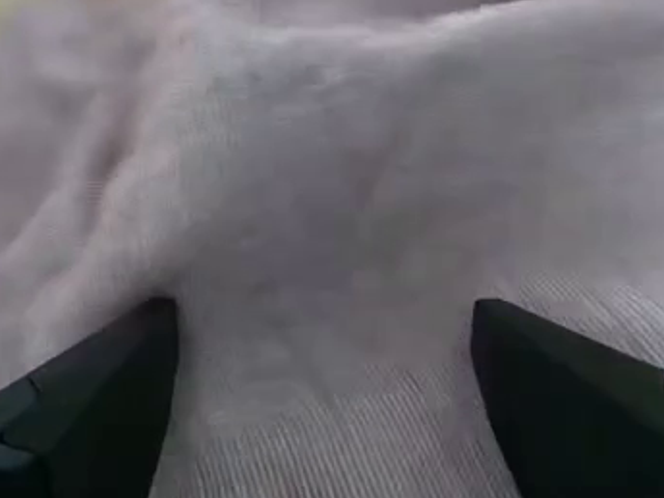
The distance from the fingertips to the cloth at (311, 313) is 8 millimetres.
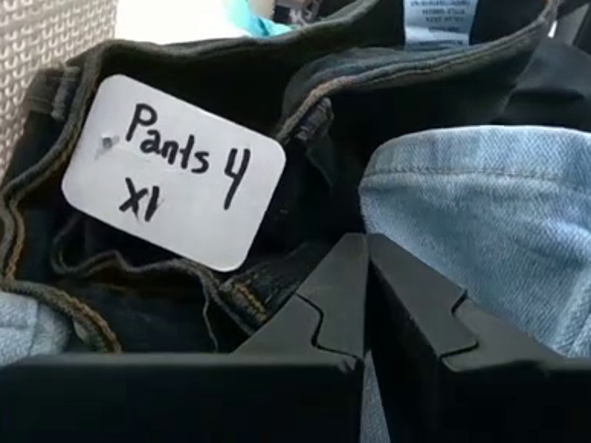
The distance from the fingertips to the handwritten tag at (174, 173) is 54 millimetres.
